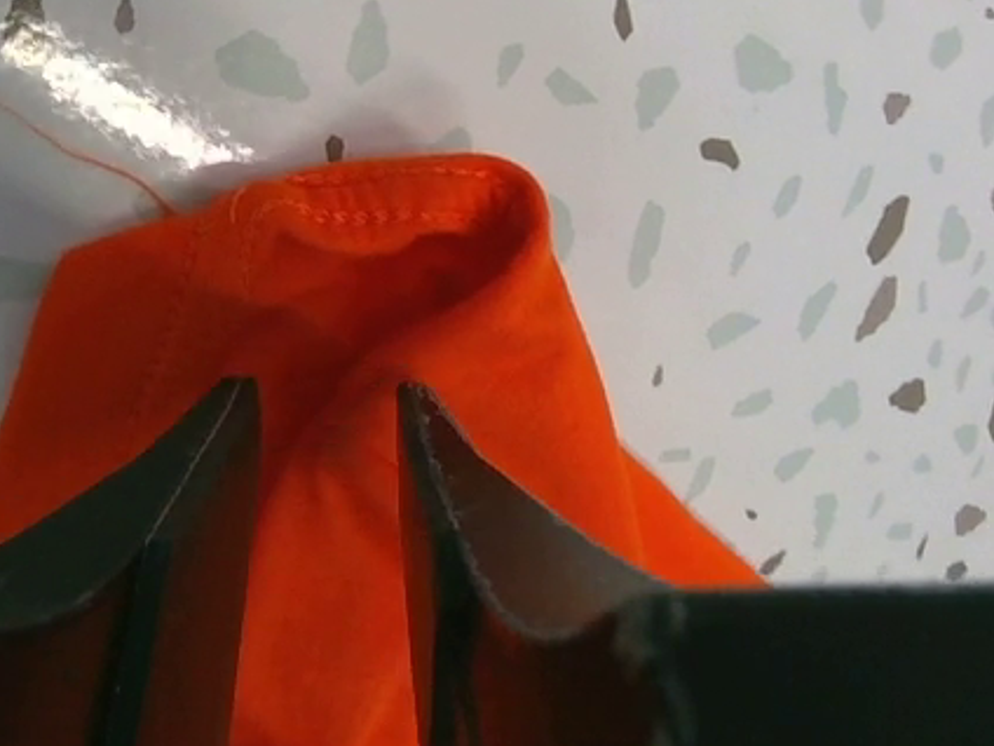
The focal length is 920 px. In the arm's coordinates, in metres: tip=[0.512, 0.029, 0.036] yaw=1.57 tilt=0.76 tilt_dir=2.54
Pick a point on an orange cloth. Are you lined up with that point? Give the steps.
Orange cloth: at (343, 282)
Spot straight below the gripper: (293, 370)
Error right in the image ≈ 0.009 m
Error up in the image ≈ 0.015 m
Image right, in the arm's axes = (cos(yaw), sin(yaw)) = (cos(1.57), sin(1.57)) = (0.001, 1.000)
Image up, in the arm's axes = (-sin(yaw), cos(yaw)) = (-1.000, 0.001)
Move = error right × image right + error up × image up = 0.009 × (0.001, 1.000) + 0.015 × (-1.000, 0.001) = (-0.015, 0.009) m
Target = tip + move = (0.512, 0.029) + (-0.015, 0.009) = (0.497, 0.038) m
Distance to move = √((-0.015)² + 0.009²) = 0.017 m
Lined up (within 0.02 m)? 0.017 < 0.02, so yes
